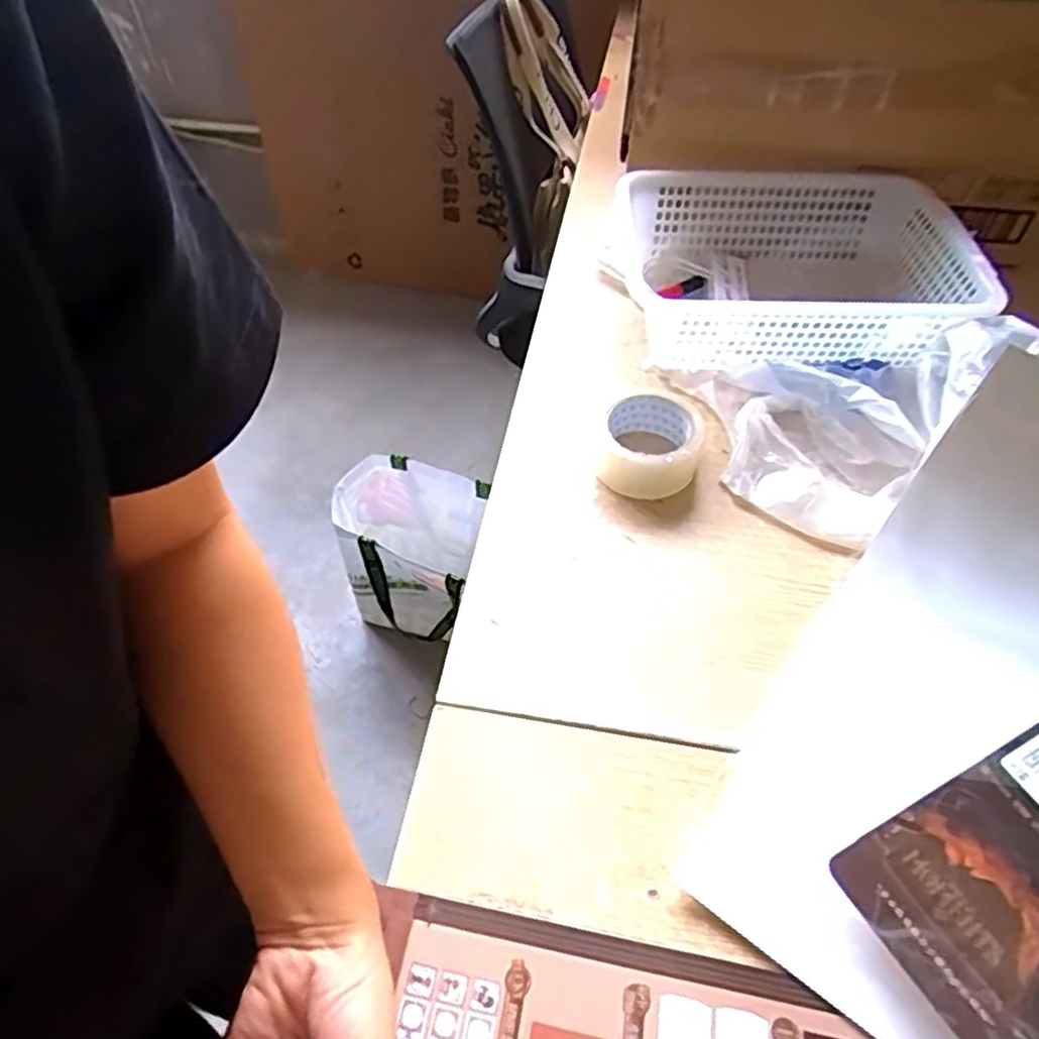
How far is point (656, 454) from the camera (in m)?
0.615
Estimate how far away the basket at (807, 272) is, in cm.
74.4
